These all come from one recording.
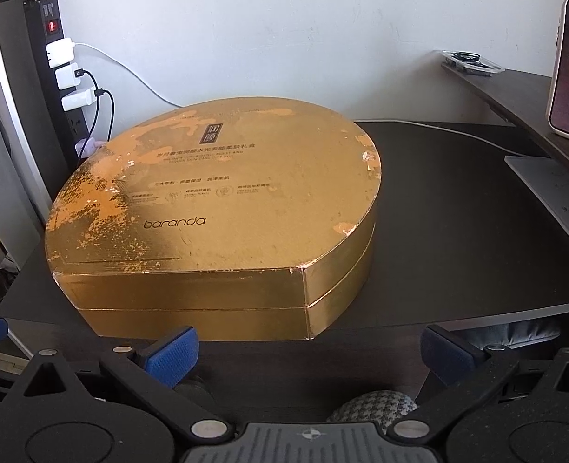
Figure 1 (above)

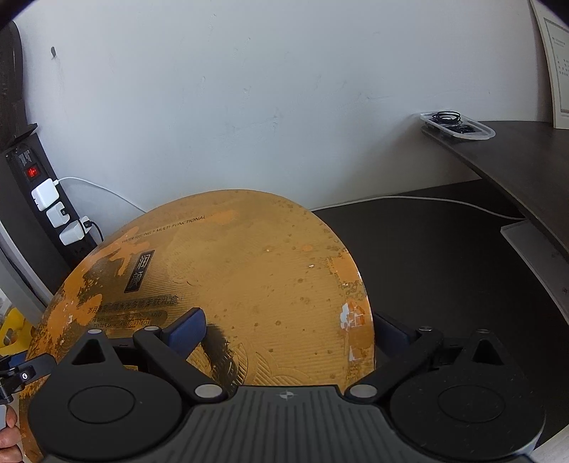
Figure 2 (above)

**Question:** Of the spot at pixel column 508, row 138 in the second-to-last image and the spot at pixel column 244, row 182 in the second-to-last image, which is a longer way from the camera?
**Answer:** The spot at pixel column 508, row 138 in the second-to-last image

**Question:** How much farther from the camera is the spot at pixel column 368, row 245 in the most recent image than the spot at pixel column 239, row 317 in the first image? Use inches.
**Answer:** 5 inches

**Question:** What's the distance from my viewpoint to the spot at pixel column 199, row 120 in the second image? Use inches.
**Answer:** 15 inches

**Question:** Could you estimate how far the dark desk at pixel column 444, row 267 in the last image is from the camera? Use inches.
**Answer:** 12 inches

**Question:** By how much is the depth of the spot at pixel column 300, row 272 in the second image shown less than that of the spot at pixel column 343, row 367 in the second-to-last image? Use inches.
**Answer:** 8 inches

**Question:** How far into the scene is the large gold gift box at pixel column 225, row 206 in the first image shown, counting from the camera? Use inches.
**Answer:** 11 inches

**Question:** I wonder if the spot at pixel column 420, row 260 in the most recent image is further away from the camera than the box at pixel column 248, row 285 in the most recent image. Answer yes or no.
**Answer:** Yes

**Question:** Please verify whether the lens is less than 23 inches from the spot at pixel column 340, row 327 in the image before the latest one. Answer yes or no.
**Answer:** Yes

